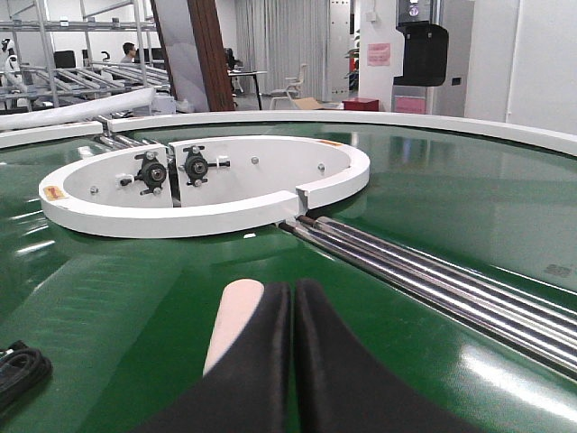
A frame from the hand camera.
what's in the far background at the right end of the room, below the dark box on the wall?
a white wall or cabinet
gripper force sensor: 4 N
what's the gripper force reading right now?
4 N
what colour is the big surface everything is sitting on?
dark green
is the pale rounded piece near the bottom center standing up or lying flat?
It's lying flat on the surface.
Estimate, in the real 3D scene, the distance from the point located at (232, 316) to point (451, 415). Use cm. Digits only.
30.9
